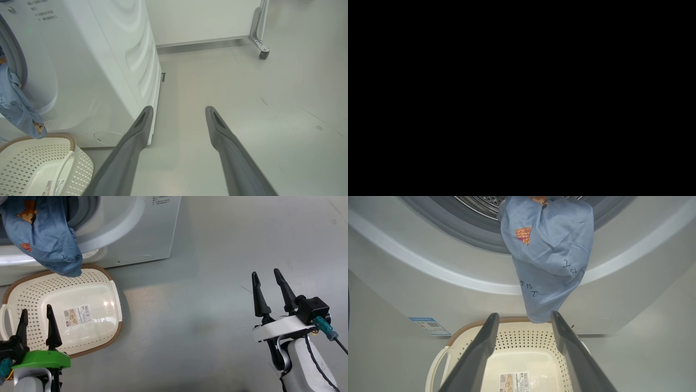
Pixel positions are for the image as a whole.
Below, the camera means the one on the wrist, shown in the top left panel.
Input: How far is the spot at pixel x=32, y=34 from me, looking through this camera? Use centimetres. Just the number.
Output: 19.8
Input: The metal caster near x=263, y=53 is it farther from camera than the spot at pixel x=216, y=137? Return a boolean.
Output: True
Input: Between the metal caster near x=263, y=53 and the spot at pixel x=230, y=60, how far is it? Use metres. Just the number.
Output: 0.184
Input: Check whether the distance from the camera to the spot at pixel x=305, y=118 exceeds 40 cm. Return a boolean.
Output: True
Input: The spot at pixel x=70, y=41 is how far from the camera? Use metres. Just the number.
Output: 0.194
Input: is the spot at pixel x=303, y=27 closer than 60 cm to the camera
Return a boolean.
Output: False
